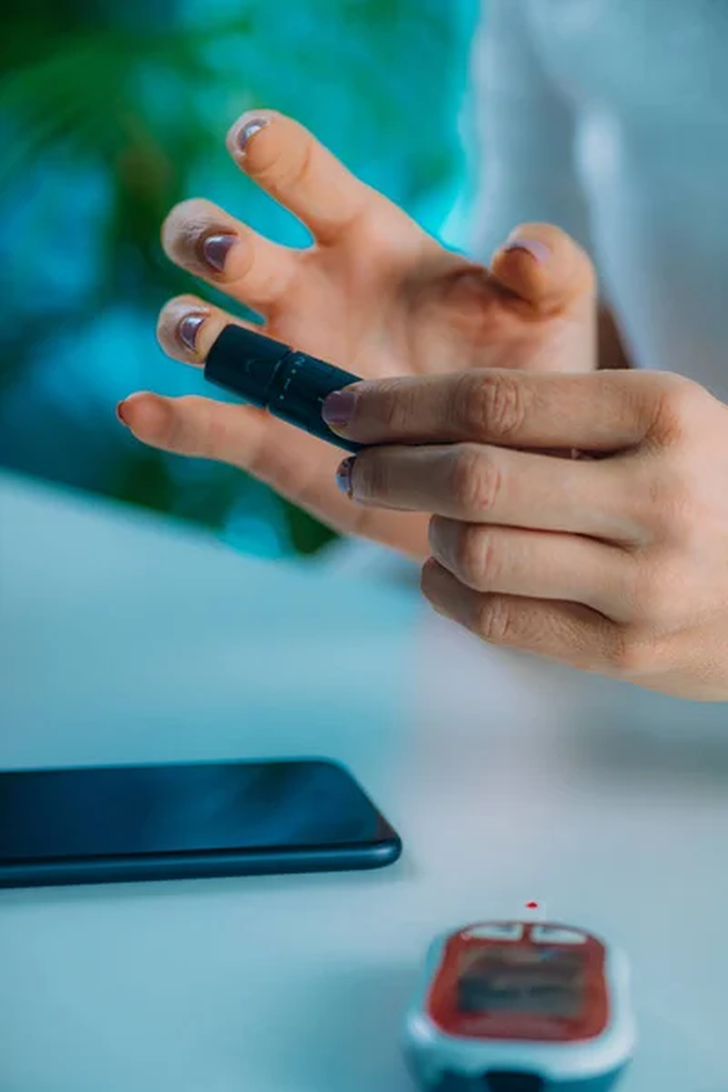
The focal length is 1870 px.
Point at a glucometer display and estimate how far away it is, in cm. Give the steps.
Pixel: (521, 981)
Endpoints: (459, 980), (583, 983)
Apparent span = sqrt((583 - 459)**2 + (983 - 980)**2) = 124 px
True span ~ 2.7 cm
Depth = focal length * true span / apparent span = 1870 * 2.7 / 124 = 40.7 cm
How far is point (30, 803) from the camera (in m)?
0.52
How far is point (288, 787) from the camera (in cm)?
53.4
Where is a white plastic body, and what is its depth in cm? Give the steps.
Pixel: (521, 1054)
Endpoints: (404, 1041), (636, 1040)
Apparent span = sqrt((636 - 404)**2 + (1041 - 1040)**2) = 232 px
True span ~ 4.7 cm
Depth = focal length * true span / apparent span = 1870 * 4.7 / 232 = 37.9 cm
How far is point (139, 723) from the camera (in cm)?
60.5
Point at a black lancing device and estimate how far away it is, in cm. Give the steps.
Pixel: (277, 379)
Endpoints: (213, 344), (361, 444)
Apparent span = sqrt((361 - 213)**2 + (444 - 344)**2) = 179 px
True span ~ 5.0 cm
Depth = focal length * true span / apparent span = 1870 * 5.0 / 179 = 52.2 cm
